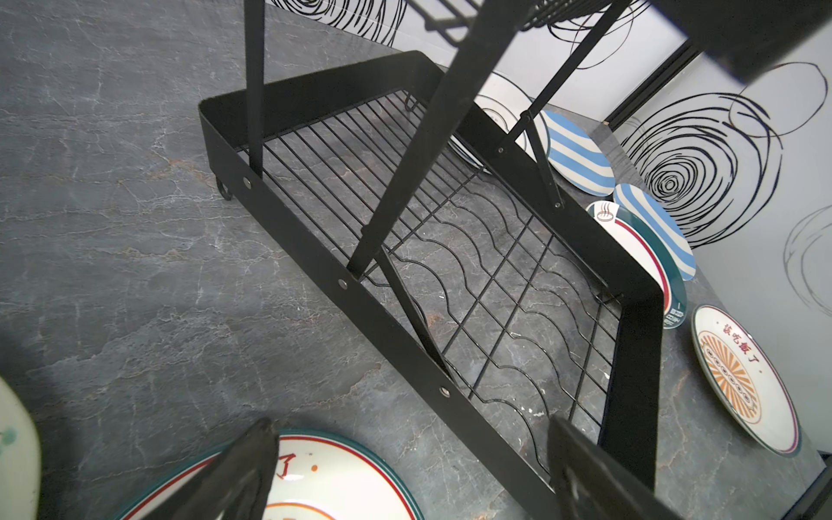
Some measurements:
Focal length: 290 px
Left or right of the gripper: the sunburst plate at (342,468)?
1. left
2. right
1
What is the depth gap between the gripper fingertips and the sunburst plate at (342,468), along the approach direction only?
1. 8.0 centimeters
2. 4.7 centimeters
2
Is the sunburst plate at (342,468) higher or lower than the gripper's aim point in the wrist camera, and by what distance?
1. 10.4 centimeters down
2. 10.4 centimeters up
1
